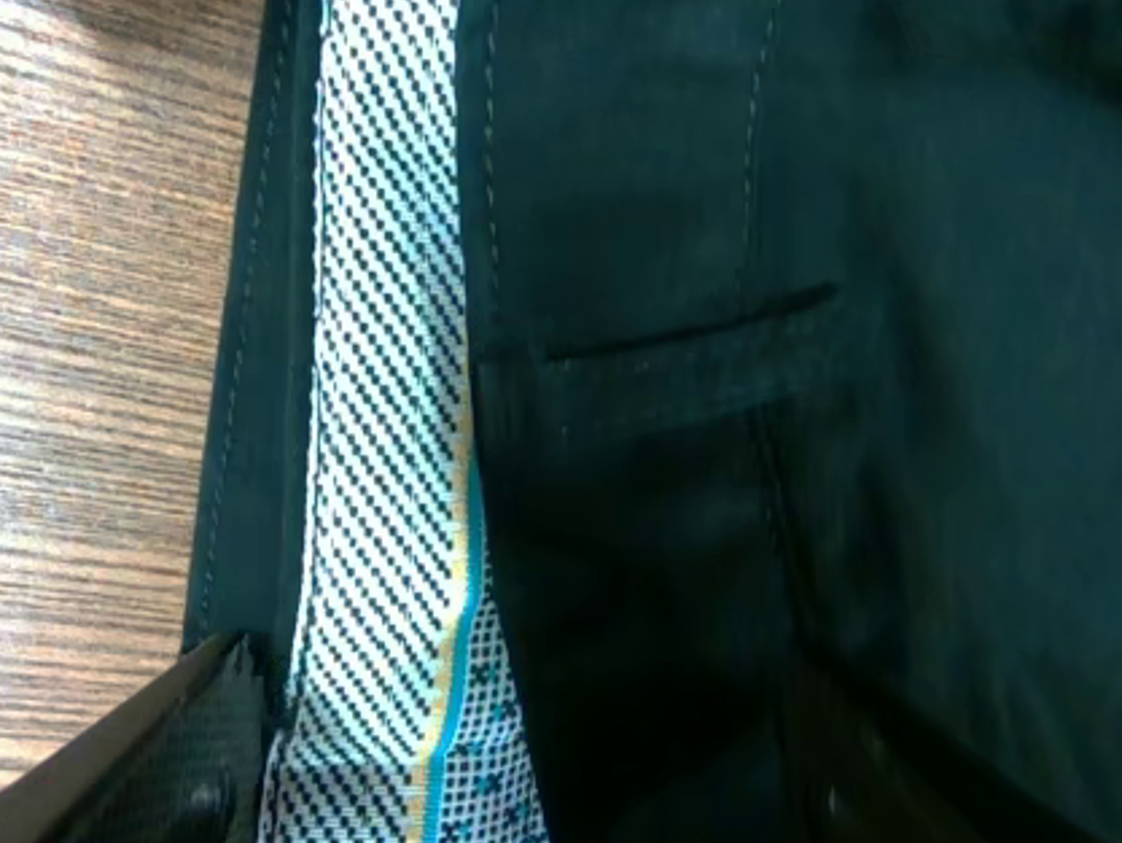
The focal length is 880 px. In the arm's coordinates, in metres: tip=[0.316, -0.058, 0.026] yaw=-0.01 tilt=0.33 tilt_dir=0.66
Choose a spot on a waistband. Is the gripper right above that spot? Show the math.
Waistband: pixel (380, 416)
Going straight down, the gripper lands at: (517, 667)
Error right in the picture ~ -0.013 m
Error up in the picture ~ 0.028 m
Picture right, in the arm's axes = (cos(yaw), sin(yaw)) = (cos(-0.01), sin(-0.01)) = (1.000, -0.010)
Picture up, in the arm's axes = (-sin(yaw), cos(yaw)) = (0.010, 1.000)
Move = error right * picture right + error up * picture up = -0.013 * (1.000, -0.010) + 0.028 * (0.010, 1.000) = (-0.013, 0.028) m
Goal = tip + move = (0.316, -0.058) + (-0.013, 0.028) = (0.303, -0.030) m
Length of the move = sqrt((-0.013)**2 + 0.028**2) = 0.031 m
Lined up (within 0.02 m)? 0.031 >= 0.02, so no
